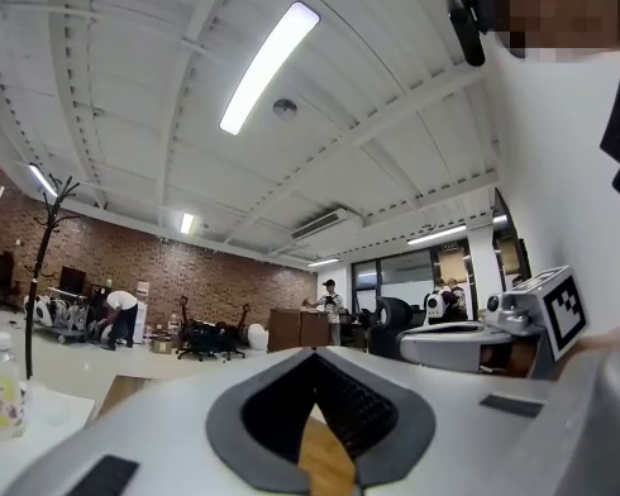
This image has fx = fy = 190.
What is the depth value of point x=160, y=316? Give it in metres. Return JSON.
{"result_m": 3.334}
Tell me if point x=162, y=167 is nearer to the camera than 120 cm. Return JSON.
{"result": false}
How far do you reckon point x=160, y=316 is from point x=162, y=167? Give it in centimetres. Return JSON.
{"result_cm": 312.1}
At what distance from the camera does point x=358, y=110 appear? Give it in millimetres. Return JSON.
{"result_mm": 1613}
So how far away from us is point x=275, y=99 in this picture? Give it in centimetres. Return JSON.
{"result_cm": 151.3}
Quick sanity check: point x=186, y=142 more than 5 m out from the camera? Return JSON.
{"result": false}
